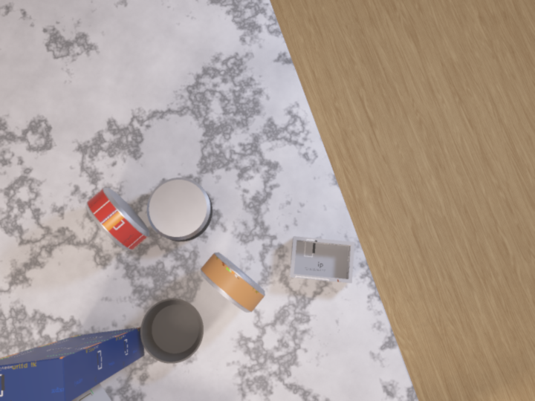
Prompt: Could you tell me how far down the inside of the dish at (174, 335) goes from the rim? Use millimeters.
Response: Roughly 21 mm.

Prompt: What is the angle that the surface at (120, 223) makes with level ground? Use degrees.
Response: Roughly 25 deg.

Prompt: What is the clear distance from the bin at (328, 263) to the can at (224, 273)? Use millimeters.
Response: Roughly 38 mm.

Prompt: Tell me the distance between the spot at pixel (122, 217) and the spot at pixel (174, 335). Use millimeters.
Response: Roughly 175 mm.

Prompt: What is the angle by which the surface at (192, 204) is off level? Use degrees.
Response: Roughly 0 deg.

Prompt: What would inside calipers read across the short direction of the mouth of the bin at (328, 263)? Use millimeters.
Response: Roughly 45 mm.

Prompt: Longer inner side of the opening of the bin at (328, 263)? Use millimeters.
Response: Roughly 72 mm.

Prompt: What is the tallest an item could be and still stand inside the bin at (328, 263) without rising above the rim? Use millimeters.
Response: Roughly 21 mm.

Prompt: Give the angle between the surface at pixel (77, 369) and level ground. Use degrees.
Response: Roughly 90 deg.

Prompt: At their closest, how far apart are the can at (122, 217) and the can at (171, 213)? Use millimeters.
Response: Roughly 7 mm.

